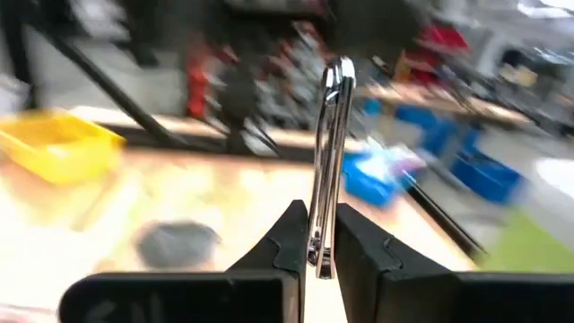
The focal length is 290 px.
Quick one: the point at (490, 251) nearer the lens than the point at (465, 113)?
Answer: Yep
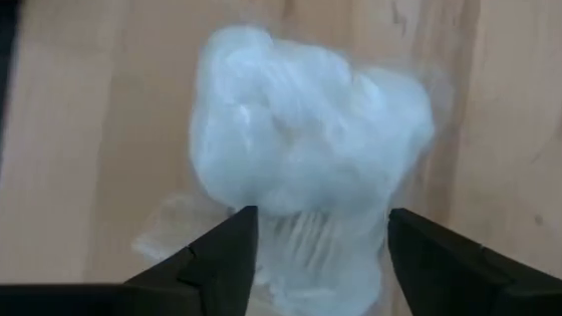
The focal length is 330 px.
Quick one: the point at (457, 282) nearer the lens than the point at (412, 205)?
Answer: Yep
